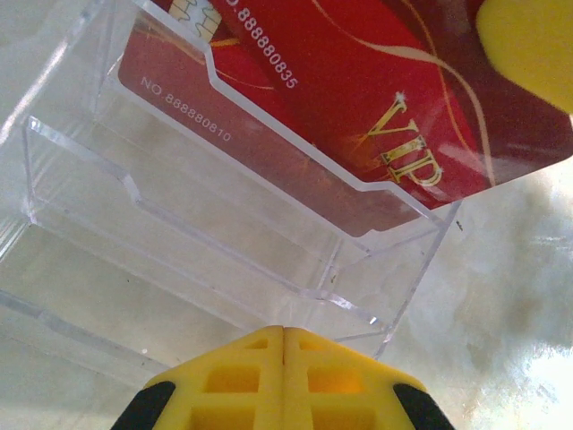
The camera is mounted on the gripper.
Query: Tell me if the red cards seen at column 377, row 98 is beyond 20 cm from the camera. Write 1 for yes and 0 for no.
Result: 0
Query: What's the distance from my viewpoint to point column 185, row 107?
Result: 9.6 cm
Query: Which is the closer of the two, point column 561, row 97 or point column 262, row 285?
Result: point column 561, row 97
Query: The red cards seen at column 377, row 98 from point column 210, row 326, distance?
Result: 9.5 cm
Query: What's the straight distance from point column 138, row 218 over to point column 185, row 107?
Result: 4.7 cm
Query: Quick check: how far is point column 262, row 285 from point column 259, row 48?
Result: 8.7 cm
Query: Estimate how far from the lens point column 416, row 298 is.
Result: 16.8 cm
